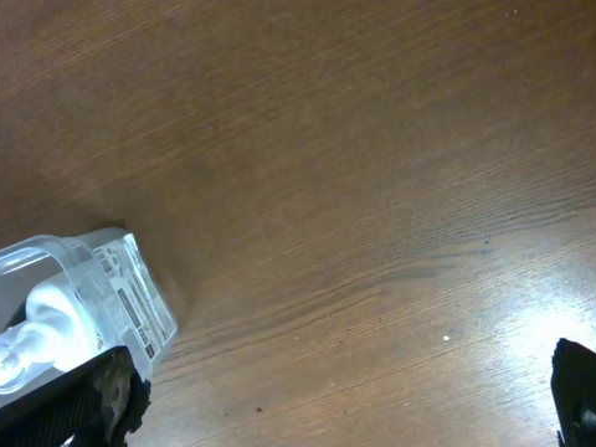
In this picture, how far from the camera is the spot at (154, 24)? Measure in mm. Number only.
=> 320
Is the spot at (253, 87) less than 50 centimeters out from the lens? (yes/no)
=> yes
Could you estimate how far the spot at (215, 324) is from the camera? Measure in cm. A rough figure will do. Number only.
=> 36
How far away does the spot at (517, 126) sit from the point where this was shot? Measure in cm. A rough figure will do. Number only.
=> 31
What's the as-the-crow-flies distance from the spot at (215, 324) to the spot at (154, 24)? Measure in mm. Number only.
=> 251
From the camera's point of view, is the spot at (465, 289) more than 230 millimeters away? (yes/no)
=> yes
